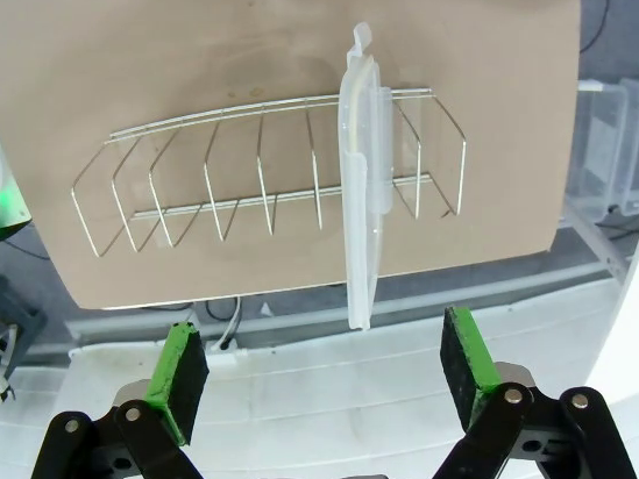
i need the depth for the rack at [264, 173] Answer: 39.2 cm
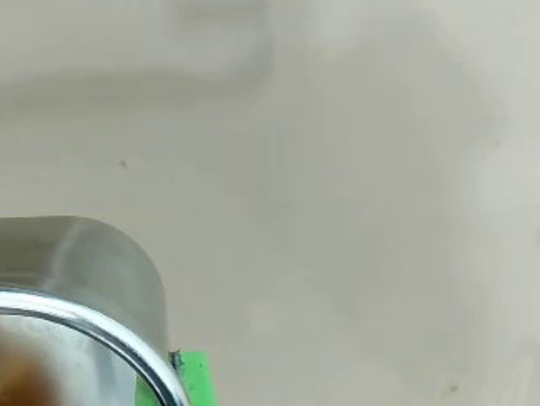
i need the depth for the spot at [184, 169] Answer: 27.0 cm
